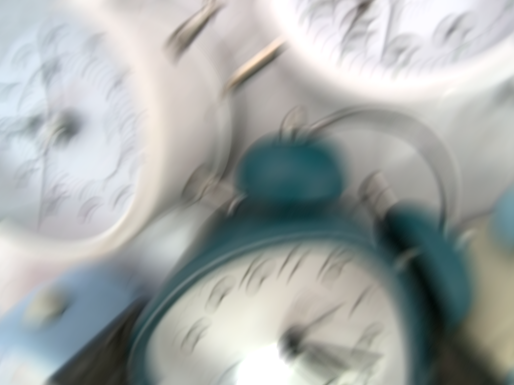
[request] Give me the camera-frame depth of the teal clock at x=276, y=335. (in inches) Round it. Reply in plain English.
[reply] Around 3 in.
